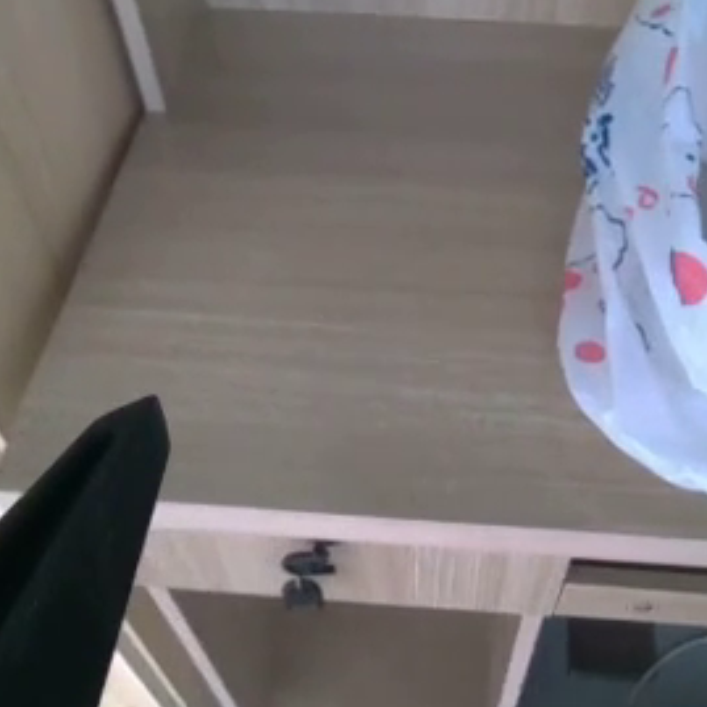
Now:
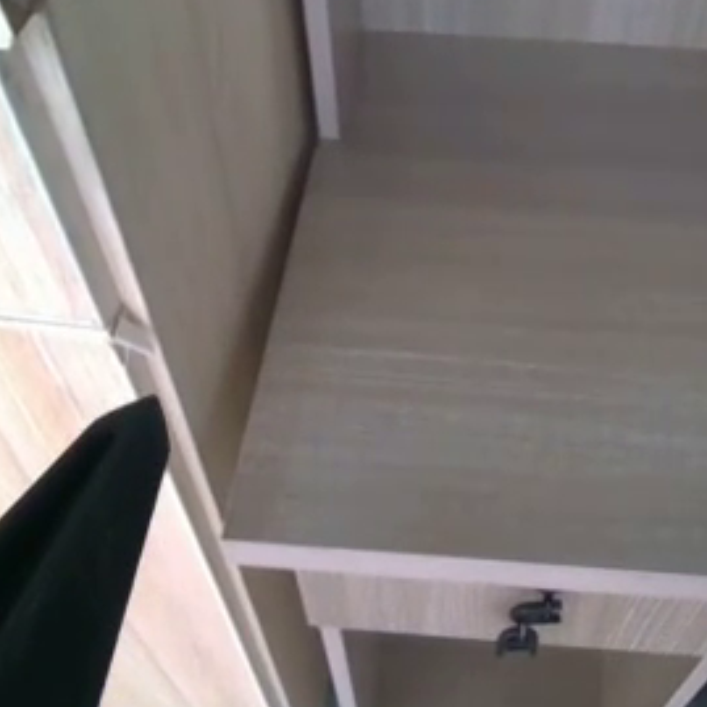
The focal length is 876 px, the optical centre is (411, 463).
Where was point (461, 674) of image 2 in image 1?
[352, 649]
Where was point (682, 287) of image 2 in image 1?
[478, 250]
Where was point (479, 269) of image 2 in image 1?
[282, 234]
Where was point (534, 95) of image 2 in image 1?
[366, 70]
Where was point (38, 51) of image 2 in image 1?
out of view
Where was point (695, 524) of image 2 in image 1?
[450, 472]
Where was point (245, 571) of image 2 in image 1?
hidden
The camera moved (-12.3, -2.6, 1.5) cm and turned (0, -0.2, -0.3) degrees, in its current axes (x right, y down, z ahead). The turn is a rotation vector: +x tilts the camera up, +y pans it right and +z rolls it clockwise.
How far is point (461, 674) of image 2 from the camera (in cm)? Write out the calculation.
In image 1: (352, 649)
Lens distortion: small
Corrected for the turn = (352, 649) rotated by (0, 0.2, 0.3) degrees = (354, 649)
Parallax in x = 354 - 461 = -107 px
Pixels from centre = 354 - 411 = -57 px
Depth = (focal length * move right - pixels from centre * move ahead) / parallax = (876 * (-12.3) - (-57) * 1.5) / (-107) = (-10774.8 - (-85.5)) / (-107) = -10689.3 / (-107) = 99.9 cm
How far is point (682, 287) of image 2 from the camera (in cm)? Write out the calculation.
In image 1: (478, 250)
Lens distortion: small
Corrected for the turn = (478, 250) rotated by (0, 0.2, 0.3) degrees = (482, 250)
Parallax in x = 482 - 682 = -200 px
Pixels from centre = 482 - 411 = 71 px
Depth = (focal length * move right - pixels from centre * move ahead) / parallax = (876 * (-12.3) - 71 * 1.5) / (-200) = (-10774.8 - 106.5) / (-200) = -10881.3 / (-200) = 54.4 cm
